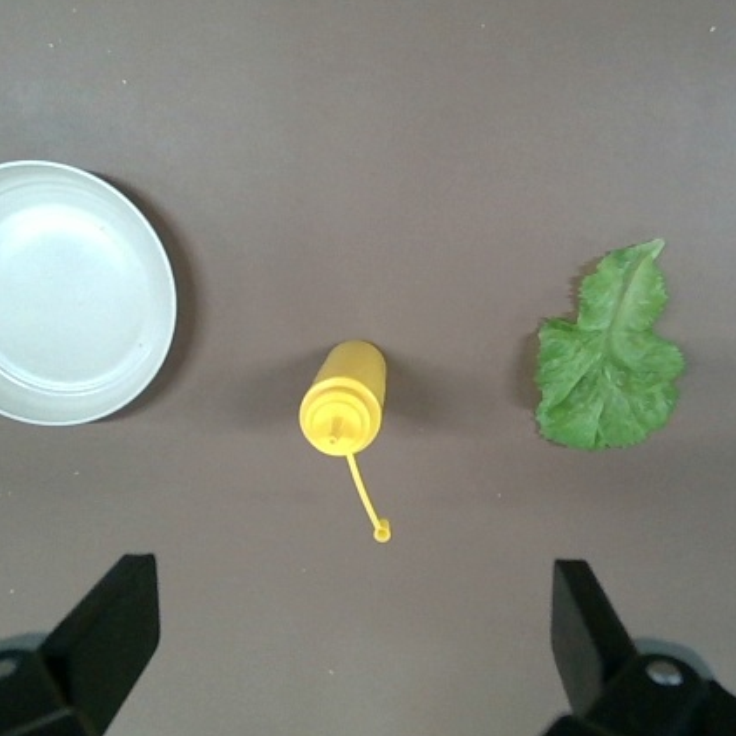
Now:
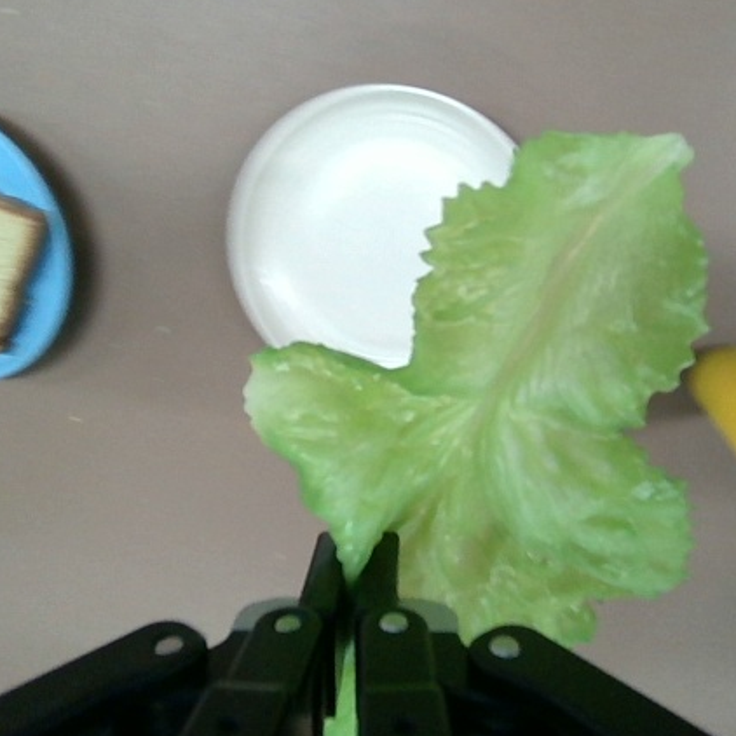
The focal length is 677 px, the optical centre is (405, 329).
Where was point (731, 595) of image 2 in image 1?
[414, 566]
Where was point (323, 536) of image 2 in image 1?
on the gripper
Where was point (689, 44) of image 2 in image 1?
[268, 108]
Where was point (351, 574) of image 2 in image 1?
on the gripper
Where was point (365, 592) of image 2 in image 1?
on the gripper
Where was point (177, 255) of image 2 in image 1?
out of view
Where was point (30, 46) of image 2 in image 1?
out of view
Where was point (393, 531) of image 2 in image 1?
moved
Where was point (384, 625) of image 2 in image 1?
on the gripper
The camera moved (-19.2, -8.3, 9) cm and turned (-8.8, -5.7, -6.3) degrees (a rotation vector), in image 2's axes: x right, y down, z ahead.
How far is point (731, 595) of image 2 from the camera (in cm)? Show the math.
Same point in image 1: (414, 566)
Lens distortion: small
With the camera's turn undone = (414, 566) rotated by (8.8, 5.7, 6.3) degrees = (460, 458)
Parallax in x = 460 − 731 = -271 px
Pixels from centre = 460 − 405 = 55 px
Depth = (focal length × move right − pixels from centre × move ahead) ÷ parallax = (677 × (-19.2) − 55 × 9) ÷ (-271) = (-12998.4 − 495) ÷ (-271) = -13493.4 ÷ (-271) = 49.8 cm
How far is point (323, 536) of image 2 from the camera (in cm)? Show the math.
Same point in image 1: it moves with the camera, so can't triangulate
Depth by eye ≈ 15.3 cm
